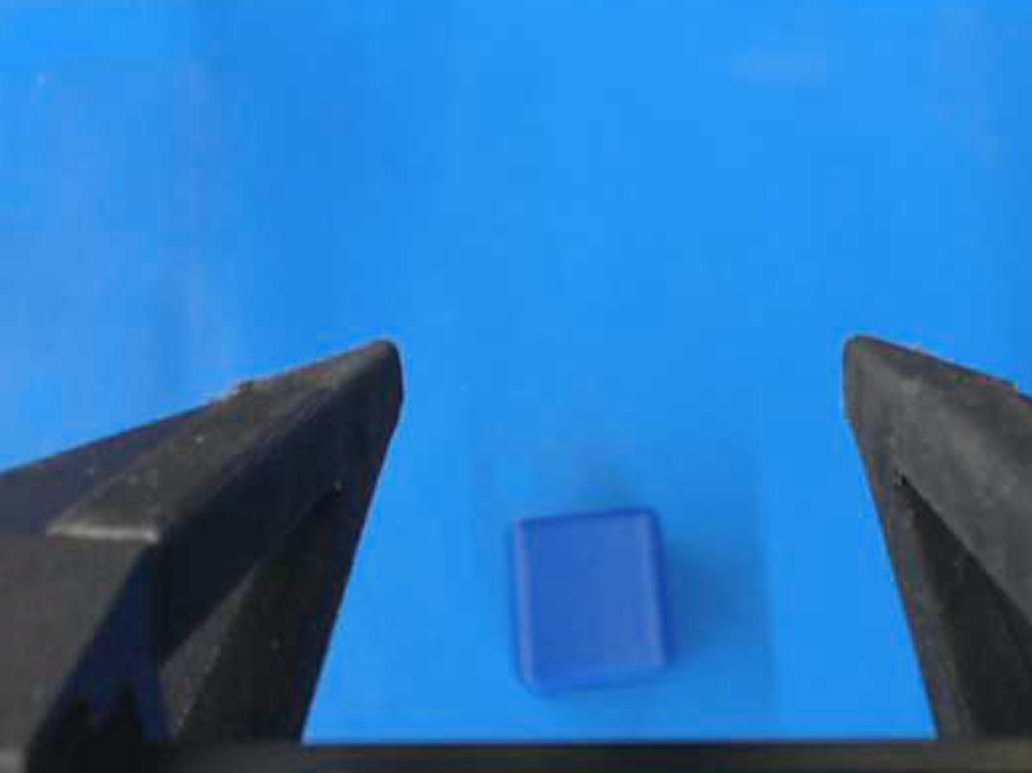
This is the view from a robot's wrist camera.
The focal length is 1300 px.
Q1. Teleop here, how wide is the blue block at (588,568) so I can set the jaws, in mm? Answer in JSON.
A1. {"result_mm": 37}

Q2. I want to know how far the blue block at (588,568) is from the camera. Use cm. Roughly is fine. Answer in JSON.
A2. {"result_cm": 32}

